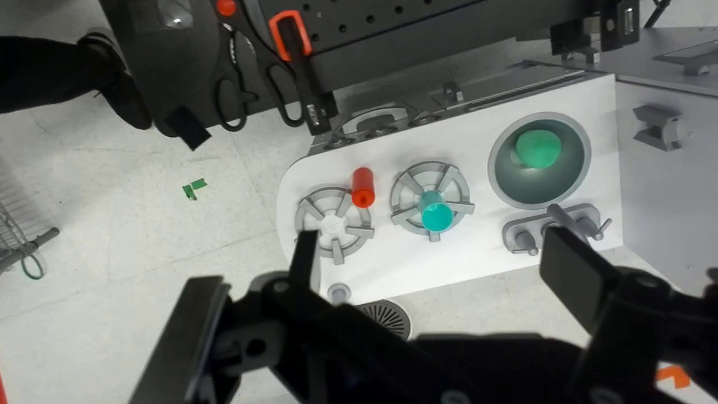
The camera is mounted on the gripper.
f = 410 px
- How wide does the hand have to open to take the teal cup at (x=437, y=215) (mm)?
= 46
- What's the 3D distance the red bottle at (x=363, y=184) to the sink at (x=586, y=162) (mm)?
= 383
